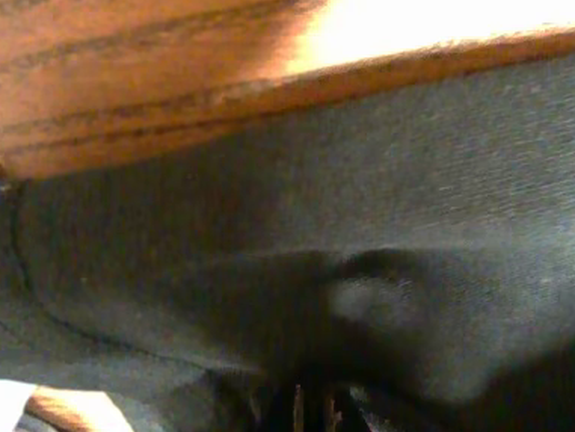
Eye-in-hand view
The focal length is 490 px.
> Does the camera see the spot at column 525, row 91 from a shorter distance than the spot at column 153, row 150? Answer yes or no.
yes
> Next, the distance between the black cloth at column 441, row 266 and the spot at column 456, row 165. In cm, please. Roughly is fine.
around 2 cm
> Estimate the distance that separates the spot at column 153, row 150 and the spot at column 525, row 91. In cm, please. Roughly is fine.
around 7 cm
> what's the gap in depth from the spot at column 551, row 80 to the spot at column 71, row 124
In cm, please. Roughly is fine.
around 2 cm
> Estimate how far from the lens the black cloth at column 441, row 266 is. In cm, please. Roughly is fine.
around 9 cm
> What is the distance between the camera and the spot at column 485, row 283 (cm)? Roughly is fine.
around 9 cm
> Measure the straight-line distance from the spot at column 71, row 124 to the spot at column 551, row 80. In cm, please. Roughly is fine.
around 8 cm
